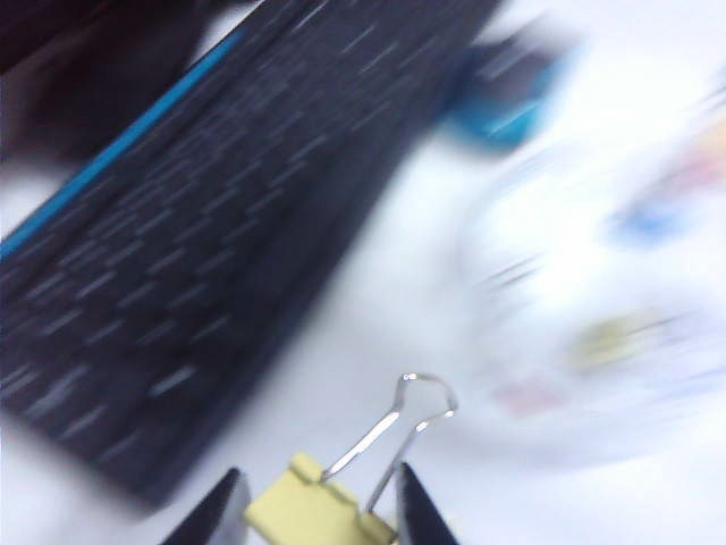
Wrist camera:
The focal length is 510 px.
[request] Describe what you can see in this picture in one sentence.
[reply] A yellow binder clip with silver wire handles is between the dark gripper fingers at the bottom, above a white surface with a blurry black keyboard and a round, pale container holding colorful items.
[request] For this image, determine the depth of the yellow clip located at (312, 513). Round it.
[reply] 10 cm
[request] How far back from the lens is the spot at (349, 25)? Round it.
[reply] 33 cm
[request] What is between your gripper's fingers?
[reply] A yellow binder clip
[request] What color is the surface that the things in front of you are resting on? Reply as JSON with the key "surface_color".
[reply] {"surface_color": "white"}
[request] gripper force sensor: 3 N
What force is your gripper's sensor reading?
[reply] 3 N
